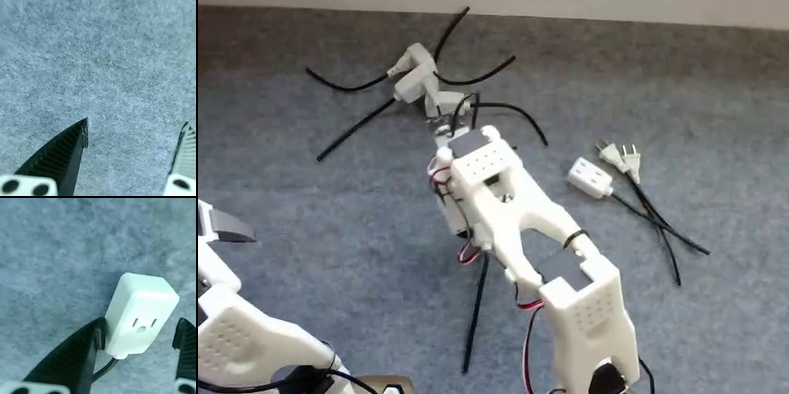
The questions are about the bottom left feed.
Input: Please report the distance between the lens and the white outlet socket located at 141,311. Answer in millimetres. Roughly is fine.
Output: 101
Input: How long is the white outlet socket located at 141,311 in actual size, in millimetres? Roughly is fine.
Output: 53
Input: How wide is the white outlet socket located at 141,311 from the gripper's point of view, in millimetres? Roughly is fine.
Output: 32
